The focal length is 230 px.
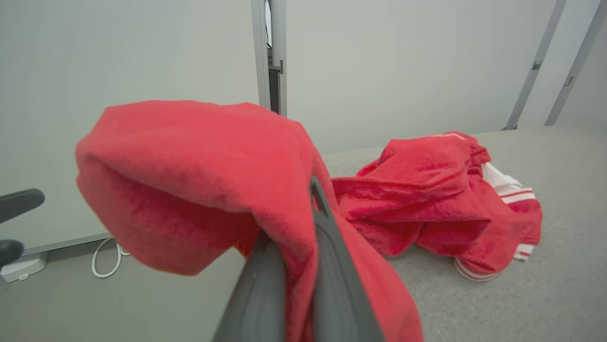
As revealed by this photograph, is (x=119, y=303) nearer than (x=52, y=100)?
No

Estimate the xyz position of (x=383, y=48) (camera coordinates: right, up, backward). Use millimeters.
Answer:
(240, 351, -669)

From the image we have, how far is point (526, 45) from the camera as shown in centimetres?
85.7

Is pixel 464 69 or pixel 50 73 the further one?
pixel 464 69

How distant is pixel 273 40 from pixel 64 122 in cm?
50.4

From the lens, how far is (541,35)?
0.857 metres

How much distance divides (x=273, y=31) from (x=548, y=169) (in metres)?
0.602

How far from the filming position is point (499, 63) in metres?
0.858

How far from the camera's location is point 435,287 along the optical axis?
0.647 ft

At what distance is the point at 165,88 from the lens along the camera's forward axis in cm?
52.6

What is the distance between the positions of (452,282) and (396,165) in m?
0.115

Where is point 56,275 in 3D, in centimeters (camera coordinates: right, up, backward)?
(-67.0, -29.2, -59.2)

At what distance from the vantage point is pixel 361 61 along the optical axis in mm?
666

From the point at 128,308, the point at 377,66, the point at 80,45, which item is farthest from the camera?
the point at 377,66

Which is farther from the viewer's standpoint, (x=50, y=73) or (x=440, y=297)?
(x=50, y=73)

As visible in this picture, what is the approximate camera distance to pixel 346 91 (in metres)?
0.699

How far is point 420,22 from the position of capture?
66.5cm

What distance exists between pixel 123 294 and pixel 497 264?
2.470 feet

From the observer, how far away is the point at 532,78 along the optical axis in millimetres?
894

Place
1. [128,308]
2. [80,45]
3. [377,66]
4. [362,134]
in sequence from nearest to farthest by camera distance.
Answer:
[80,45]
[128,308]
[377,66]
[362,134]

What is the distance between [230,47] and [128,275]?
64.5cm

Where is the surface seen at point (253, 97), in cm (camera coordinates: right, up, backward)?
(-12.7, 18.7, -60.7)

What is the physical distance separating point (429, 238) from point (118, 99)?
63.8 cm
